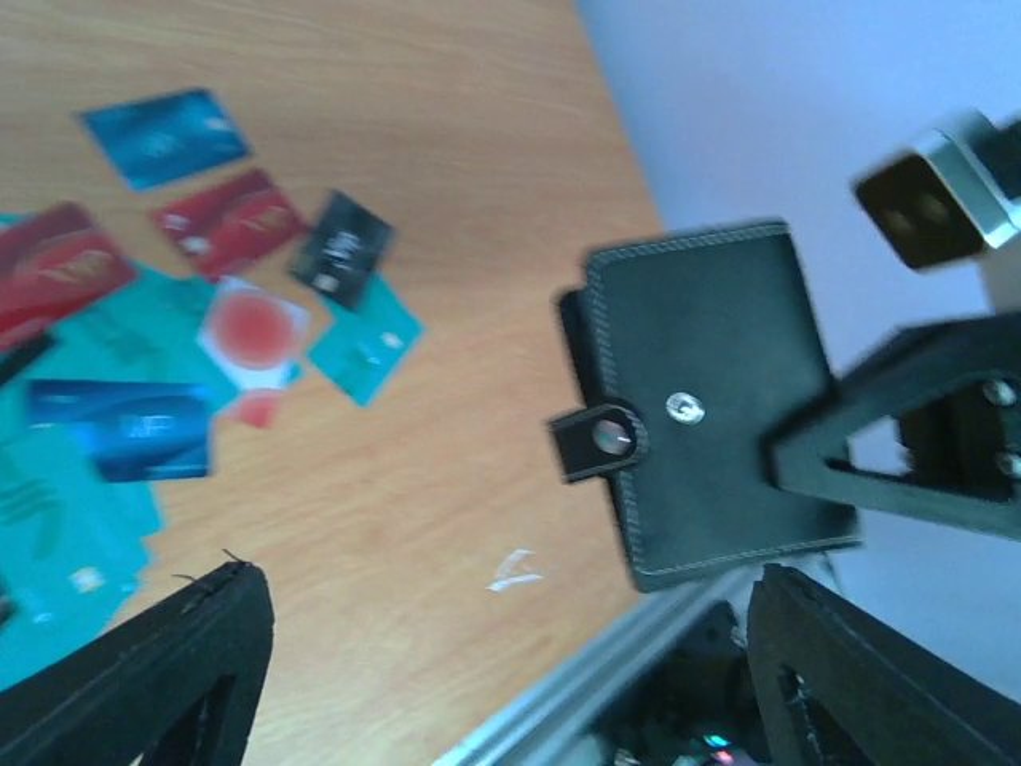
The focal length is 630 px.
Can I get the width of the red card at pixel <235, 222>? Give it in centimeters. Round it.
about 5 centimeters

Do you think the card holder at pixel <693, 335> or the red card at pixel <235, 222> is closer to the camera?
the card holder

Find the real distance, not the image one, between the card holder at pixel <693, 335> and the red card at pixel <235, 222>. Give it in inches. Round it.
about 13 inches

